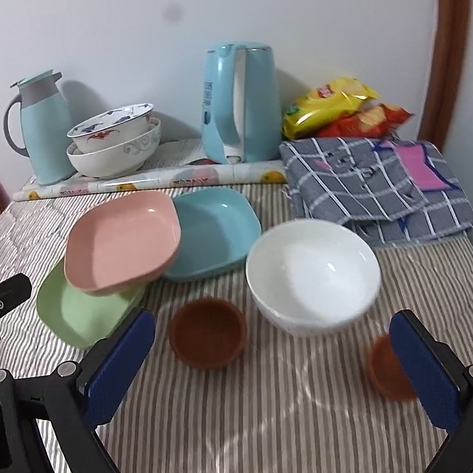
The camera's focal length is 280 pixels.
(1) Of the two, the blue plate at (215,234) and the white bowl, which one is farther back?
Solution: The blue plate.
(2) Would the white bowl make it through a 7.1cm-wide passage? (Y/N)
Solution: N.
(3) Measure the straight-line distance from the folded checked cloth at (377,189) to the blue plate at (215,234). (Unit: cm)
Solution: ~23.0cm.
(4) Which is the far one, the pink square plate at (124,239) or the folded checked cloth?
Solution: The folded checked cloth.
